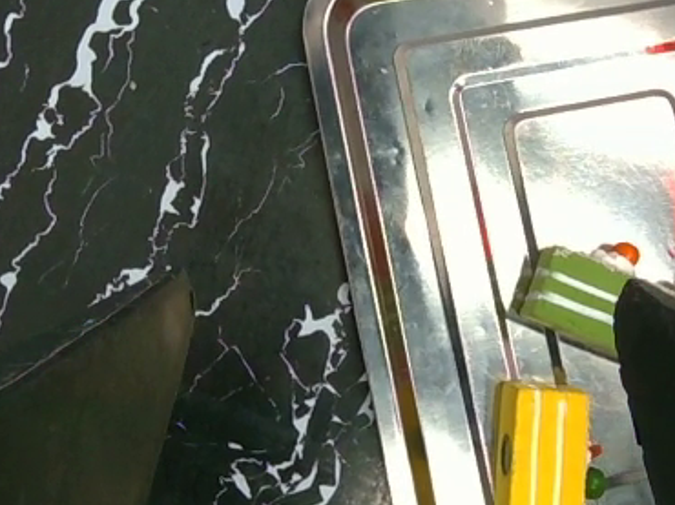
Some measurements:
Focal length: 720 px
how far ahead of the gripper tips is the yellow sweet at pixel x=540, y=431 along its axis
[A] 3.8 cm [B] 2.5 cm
A
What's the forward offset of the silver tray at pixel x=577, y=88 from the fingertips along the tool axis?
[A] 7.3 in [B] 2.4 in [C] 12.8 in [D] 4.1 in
A
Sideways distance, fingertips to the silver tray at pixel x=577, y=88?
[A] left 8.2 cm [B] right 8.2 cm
B
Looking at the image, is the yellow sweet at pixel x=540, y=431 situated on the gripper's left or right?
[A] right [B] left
A
